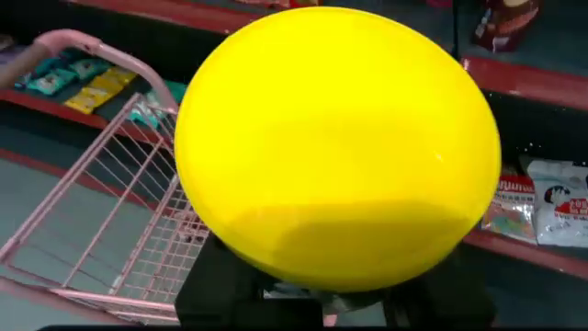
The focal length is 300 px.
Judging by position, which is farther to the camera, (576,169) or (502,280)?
(502,280)

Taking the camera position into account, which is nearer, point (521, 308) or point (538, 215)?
point (538, 215)

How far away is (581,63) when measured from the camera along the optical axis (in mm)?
425

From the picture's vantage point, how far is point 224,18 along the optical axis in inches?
20.49

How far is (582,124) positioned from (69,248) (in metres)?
1.863

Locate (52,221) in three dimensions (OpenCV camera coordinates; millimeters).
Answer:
(-1098, 223, 1332)

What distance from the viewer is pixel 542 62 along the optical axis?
1.393ft

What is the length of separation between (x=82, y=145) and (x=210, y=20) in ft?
4.000

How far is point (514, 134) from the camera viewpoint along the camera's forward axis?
842 mm

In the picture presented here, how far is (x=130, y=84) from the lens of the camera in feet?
3.303

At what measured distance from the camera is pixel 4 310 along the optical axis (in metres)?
1.083

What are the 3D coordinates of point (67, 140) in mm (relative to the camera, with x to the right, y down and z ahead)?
(-1090, -152, 1407)

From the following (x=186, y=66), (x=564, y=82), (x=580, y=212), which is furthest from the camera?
(x=186, y=66)

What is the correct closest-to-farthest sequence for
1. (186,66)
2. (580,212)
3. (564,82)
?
(564,82) < (580,212) < (186,66)

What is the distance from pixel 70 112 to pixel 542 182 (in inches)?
55.35

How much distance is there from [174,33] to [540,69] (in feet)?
3.028

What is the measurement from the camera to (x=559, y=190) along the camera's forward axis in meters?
0.741

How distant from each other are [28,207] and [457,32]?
1.808 meters

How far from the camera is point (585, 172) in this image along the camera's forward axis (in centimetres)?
77.4

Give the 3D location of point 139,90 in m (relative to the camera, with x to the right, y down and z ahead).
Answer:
(-0.523, -0.273, 0.990)

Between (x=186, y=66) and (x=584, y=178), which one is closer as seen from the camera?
(x=584, y=178)

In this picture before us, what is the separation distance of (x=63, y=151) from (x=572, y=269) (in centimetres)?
190.5

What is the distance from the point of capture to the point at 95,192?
4.650 ft
